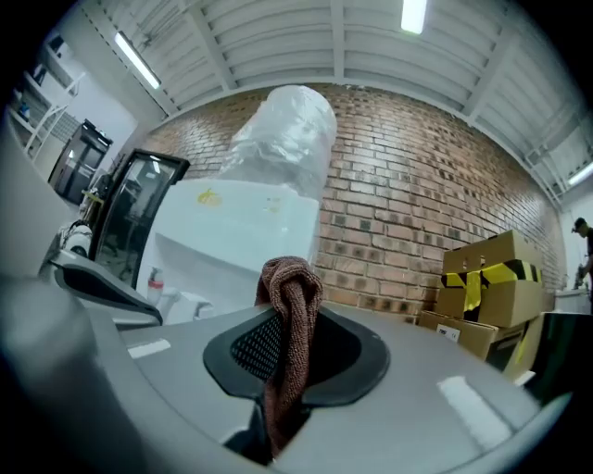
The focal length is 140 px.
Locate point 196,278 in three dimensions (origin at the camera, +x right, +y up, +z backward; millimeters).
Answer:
(-158, -69, -186)

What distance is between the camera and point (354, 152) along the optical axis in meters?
0.667

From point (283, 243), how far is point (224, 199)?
0.342 ft

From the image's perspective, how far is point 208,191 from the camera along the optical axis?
0.600ft

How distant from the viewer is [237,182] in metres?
0.178

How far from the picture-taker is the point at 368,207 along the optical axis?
575 millimetres

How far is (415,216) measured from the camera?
1.738ft

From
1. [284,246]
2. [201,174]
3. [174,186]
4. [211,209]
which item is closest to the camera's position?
[284,246]

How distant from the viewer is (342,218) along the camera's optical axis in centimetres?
58.0

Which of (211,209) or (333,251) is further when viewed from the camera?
(333,251)

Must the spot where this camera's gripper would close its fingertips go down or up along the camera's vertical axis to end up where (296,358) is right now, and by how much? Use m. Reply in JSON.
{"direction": "down", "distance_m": 0.032}

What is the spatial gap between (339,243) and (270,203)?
44.7 cm

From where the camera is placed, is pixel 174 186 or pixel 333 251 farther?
pixel 333 251

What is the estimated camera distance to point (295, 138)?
25.8 centimetres

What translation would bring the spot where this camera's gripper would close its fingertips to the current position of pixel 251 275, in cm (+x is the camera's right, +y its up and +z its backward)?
(-5.4, -0.1, -6.7)

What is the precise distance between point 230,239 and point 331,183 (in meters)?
0.587

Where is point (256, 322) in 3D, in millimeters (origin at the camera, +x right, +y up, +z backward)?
(-23, -49, -68)

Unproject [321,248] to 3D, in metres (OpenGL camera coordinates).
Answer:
(0.092, -0.058, -0.560)

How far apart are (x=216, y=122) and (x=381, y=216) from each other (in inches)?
62.30

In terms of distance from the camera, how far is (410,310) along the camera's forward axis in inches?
16.96

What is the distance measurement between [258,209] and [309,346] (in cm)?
14.4

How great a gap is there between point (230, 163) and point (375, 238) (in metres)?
0.563

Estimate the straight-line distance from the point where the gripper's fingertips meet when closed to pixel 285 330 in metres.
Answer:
0.027

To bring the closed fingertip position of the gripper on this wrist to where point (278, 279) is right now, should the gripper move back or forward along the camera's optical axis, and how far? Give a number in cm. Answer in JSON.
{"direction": "back", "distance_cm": 2.0}

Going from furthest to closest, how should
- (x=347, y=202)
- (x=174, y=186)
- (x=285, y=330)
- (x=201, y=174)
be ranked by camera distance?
(x=201, y=174), (x=347, y=202), (x=174, y=186), (x=285, y=330)

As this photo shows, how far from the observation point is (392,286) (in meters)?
0.473
